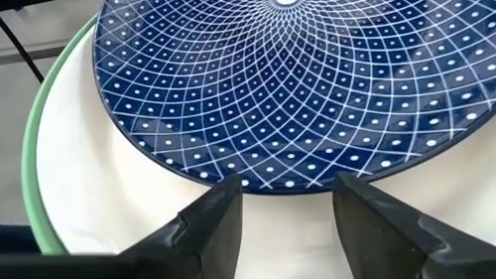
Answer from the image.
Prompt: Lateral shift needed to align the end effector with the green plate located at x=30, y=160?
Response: left 112 mm

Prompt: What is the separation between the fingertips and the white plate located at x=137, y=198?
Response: 75 mm

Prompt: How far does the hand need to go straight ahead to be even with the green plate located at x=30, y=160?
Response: 35 mm

